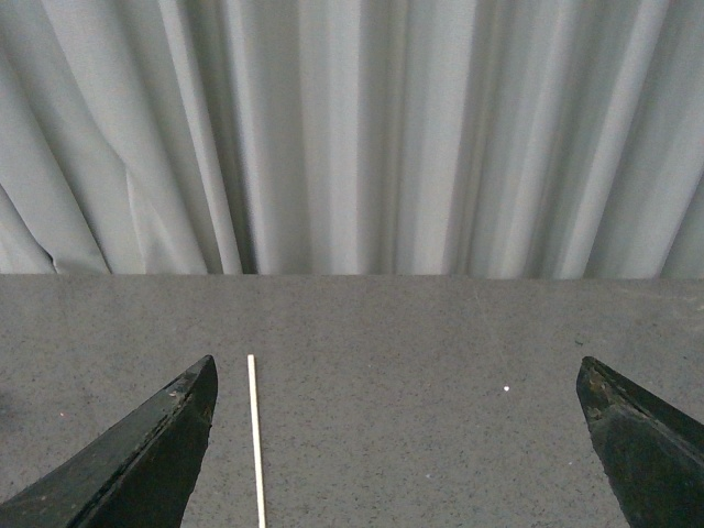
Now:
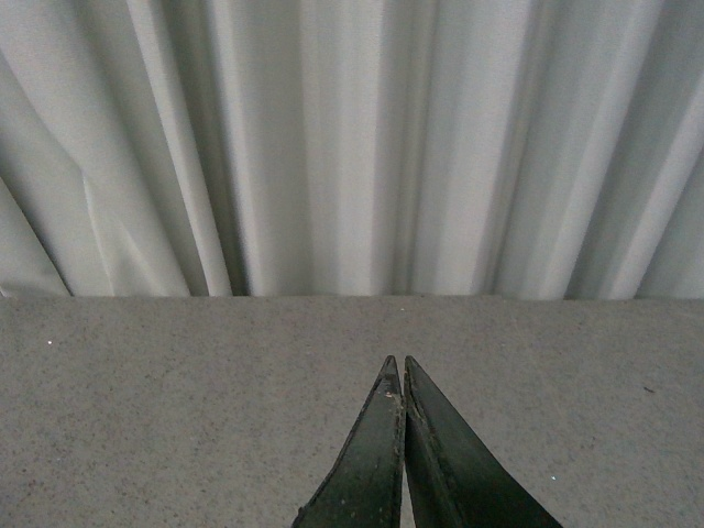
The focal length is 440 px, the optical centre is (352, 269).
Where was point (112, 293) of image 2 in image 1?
[144, 271]
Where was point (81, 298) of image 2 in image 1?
[120, 275]
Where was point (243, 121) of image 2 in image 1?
[253, 128]
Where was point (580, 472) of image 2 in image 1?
[510, 396]
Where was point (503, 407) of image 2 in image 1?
[456, 353]
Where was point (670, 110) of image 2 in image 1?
[596, 118]
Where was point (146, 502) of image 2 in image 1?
hidden
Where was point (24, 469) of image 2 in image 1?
[84, 388]
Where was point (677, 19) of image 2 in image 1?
[593, 48]
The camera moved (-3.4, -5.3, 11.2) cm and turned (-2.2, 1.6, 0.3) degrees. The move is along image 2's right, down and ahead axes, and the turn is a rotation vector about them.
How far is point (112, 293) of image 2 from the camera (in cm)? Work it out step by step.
In image 1: (144, 271)
Lens distortion: small
Corrected for the turn = (144, 271) rotated by (2.2, -1.6, -0.3) degrees = (129, 255)
Disparity in y = 255 − 293 = -38 px
Pixels from centre = 255 − 269 = -14 px
Depth = (focal length × move down − pixels from centre × move ahead) ÷ disparity = (440 × (-5.3) − (-14) × 11.2) ÷ (-38) = (-2332 − (-156.8)) ÷ (-38) = -2175.2 ÷ (-38) = 57.2 cm
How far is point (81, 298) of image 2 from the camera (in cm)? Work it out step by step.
In image 1: (120, 275)
Lens distortion: small
Corrected for the turn = (120, 275) rotated by (2.2, -1.6, -0.3) degrees = (104, 259)
Disparity in y = 259 − 298 = -39 px
Pixels from centre = 259 − 269 = -10 px
Depth = (focal length × move down − pixels from centre × move ahead) ÷ disparity = (440 × (-5.3) − (-10) × 11.2) ÷ (-39) = (-2332 − (-112)) ÷ (-39) = -2220 ÷ (-39) = 56.9 cm
